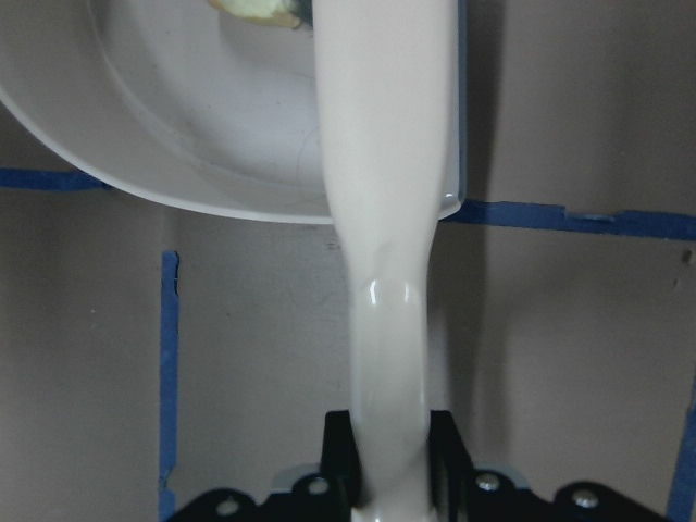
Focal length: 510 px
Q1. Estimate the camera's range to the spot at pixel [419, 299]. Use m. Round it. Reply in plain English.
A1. The spot at pixel [419, 299] has a depth from the camera of 0.14 m.

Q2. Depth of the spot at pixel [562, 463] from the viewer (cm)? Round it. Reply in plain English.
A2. The spot at pixel [562, 463] is at a depth of 22 cm.

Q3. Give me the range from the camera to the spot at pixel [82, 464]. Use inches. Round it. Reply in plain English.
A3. The spot at pixel [82, 464] sits 11 in from the camera.

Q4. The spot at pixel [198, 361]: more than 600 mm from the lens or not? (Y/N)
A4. N

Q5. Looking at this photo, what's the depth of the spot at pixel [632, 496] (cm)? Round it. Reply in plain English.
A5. The spot at pixel [632, 496] is at a depth of 21 cm.

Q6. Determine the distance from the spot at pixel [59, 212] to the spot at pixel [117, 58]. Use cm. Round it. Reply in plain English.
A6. distance from the spot at pixel [59, 212] to the spot at pixel [117, 58] is roughly 8 cm

